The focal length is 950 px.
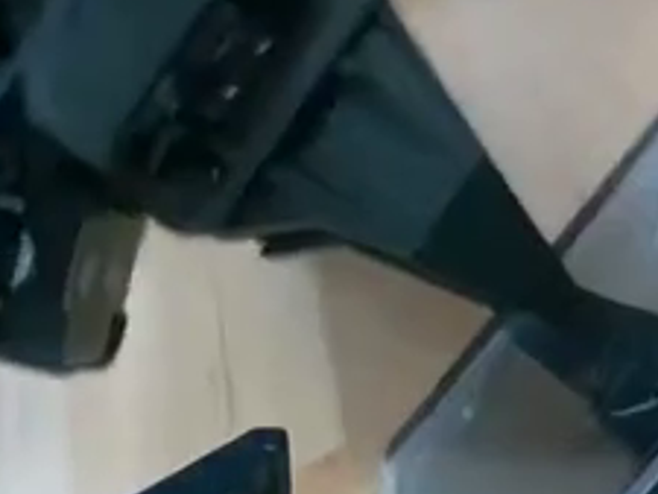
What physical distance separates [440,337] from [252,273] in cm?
9.9

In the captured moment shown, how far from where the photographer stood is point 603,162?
0.827ft

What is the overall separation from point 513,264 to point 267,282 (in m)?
0.181

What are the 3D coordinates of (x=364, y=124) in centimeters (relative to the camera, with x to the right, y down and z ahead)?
(0.6, -2.1, 16.3)

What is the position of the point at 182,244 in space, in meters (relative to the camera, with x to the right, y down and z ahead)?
(-0.057, 0.000, 0.389)

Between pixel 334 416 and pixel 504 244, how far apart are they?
139 mm

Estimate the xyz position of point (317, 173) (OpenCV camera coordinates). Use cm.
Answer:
(-0.1, -1.2, 16.4)

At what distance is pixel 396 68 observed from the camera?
0.533 feet

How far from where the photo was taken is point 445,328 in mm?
269

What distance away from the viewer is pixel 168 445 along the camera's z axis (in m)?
0.353

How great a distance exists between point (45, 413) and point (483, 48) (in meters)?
0.251

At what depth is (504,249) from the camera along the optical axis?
16.6 centimetres

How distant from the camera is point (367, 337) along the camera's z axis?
29.2 cm

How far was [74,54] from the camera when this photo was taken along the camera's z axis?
0.515 feet

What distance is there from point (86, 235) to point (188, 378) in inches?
7.00

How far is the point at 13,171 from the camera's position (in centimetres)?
18.6

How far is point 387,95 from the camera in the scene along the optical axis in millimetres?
162
